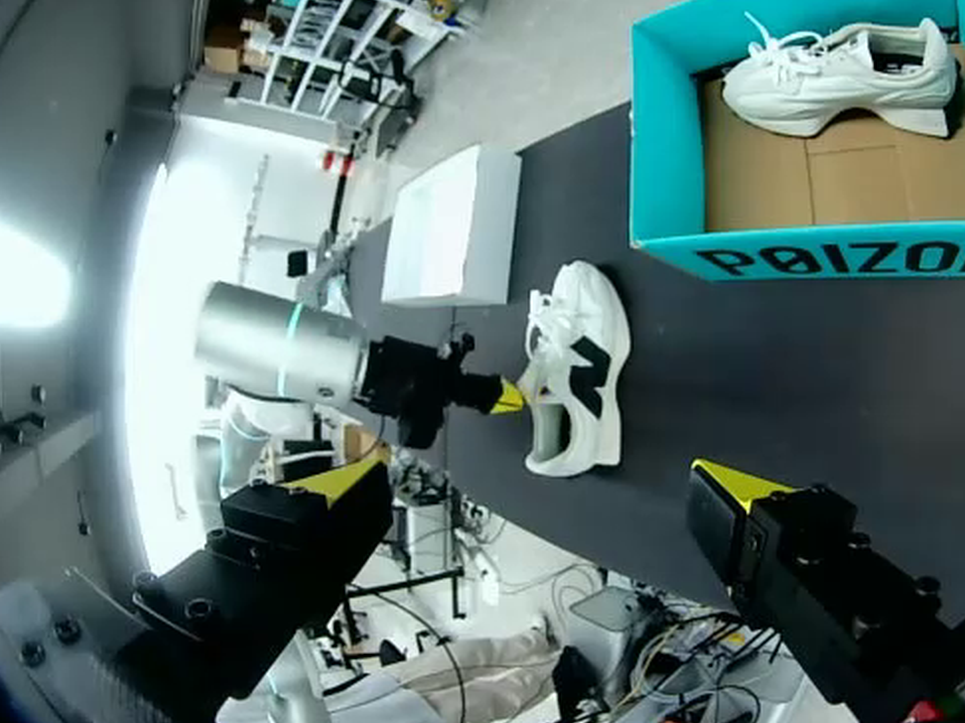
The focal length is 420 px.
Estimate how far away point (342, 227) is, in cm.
456.1
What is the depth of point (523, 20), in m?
2.28
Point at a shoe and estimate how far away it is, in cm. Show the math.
Location: (574, 336)
Opposite edges: (563, 475), (582, 263)
Apparent span = √((582 - 563)² + (475 - 263)²) = 213 px
True span ≈ 28.2 cm
Depth = focal length × true span / apparent span = 420 × 28.2 / 213 = 55.6 cm
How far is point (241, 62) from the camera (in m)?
3.09
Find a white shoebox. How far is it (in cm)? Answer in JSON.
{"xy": [451, 233], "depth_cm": 92.6}
